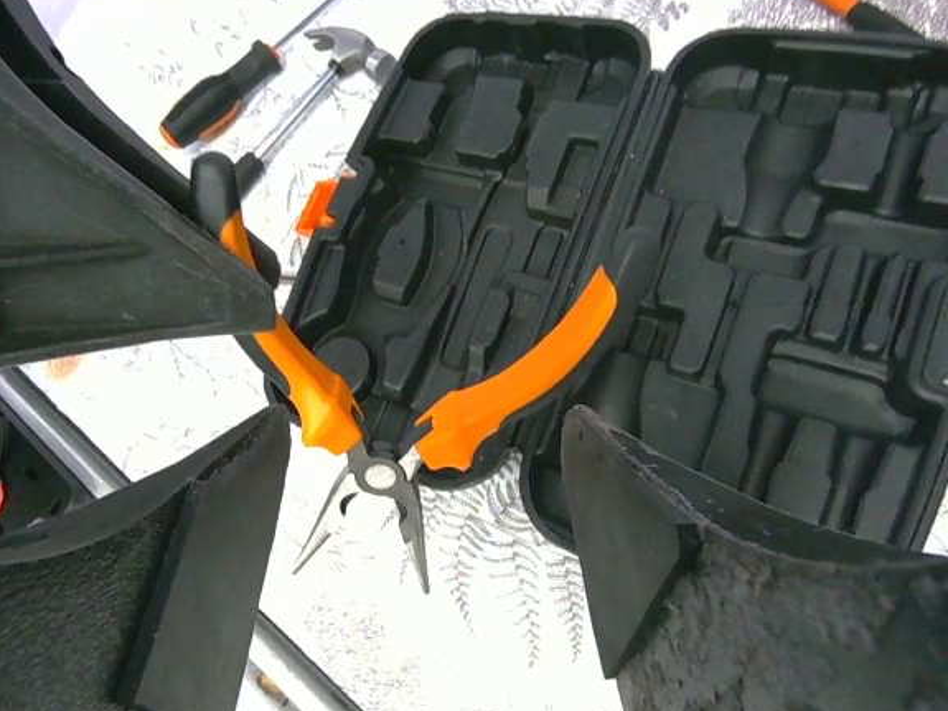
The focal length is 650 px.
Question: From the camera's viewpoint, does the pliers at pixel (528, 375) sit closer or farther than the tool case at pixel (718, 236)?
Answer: closer

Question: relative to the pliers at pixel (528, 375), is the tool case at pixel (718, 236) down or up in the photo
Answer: up

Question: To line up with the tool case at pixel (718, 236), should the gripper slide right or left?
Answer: right

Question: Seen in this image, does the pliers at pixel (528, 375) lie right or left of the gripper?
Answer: right

